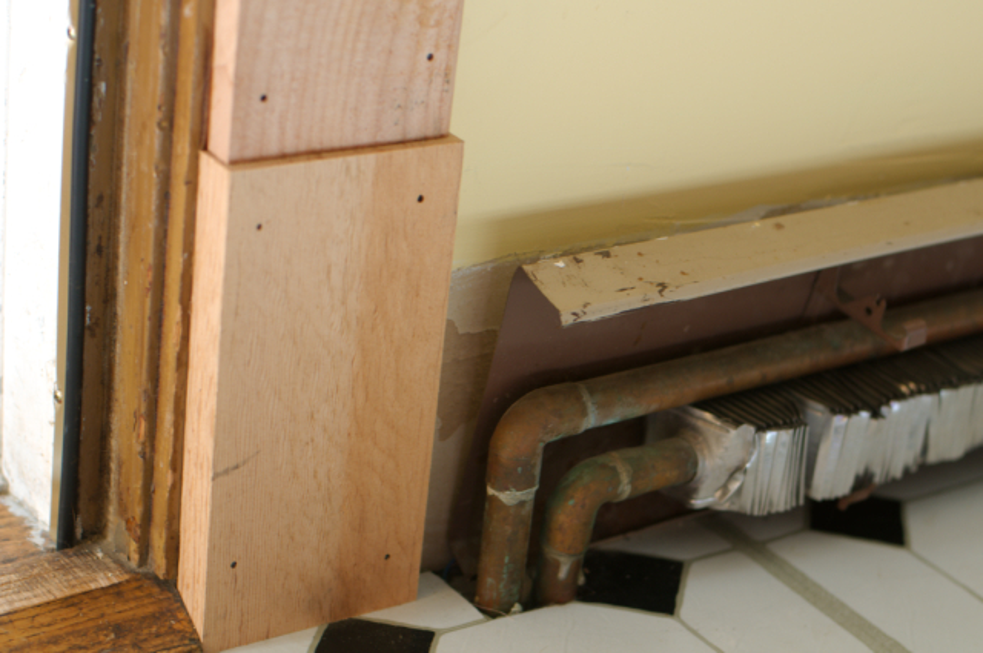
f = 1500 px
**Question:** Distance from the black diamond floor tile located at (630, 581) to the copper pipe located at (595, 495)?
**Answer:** About 82mm

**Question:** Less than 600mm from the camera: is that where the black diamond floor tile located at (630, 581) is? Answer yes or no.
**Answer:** No

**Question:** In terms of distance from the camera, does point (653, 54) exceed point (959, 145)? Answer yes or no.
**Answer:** No

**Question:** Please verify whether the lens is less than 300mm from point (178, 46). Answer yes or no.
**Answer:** No

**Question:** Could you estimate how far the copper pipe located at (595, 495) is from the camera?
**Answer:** About 835mm

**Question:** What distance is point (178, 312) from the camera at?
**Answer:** About 730mm

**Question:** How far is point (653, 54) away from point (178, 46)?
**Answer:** About 263mm

